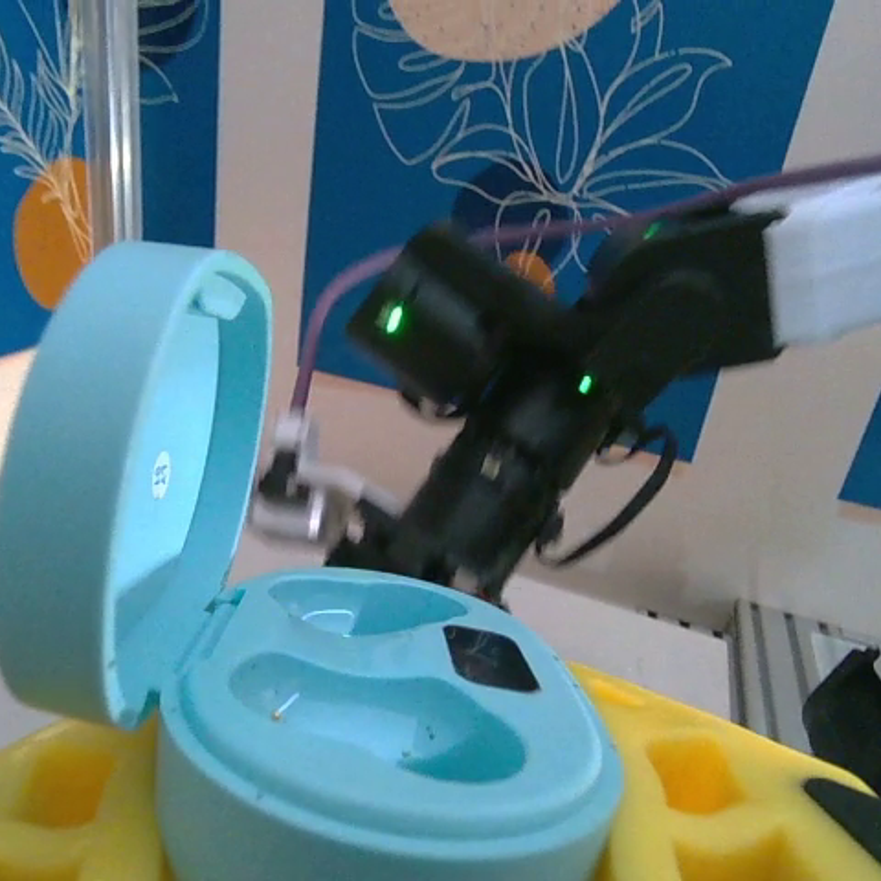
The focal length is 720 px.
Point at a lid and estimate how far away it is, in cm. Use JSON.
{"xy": [147, 390], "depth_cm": 5.2}
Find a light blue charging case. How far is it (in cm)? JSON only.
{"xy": [424, 799], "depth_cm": 4.7}
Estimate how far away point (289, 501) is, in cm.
32.5
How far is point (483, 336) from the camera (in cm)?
30.5
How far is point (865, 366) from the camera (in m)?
0.592
